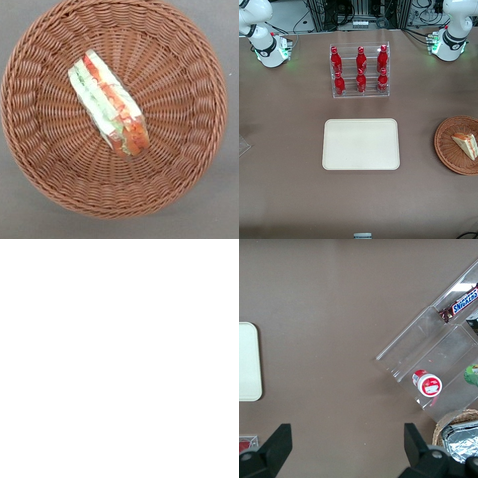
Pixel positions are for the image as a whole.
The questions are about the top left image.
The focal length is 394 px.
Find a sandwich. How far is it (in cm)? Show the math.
Location: (108, 104)
Edges: (91, 118), (127, 92)
Size in pixels = sqrt((127 - 91)**2 + (118 - 92)**2) = 44 px
Physical size ~ 5.1 cm
Distance from the camera = focal length * physical size / size in pixels = 394 * 5.1 / 44 = 45.7 cm
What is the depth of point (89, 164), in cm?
56.7
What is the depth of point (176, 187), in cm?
53.6
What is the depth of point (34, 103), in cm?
54.8
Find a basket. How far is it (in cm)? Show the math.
Location: (40, 145)
Edges: (0, 104), (227, 104)
Size in pixels = 227 - 0 = 227 px
Physical size ~ 29.2 cm
Distance from the camera = focal length * physical size / size in pixels = 394 * 29.2 / 227 = 50.7 cm
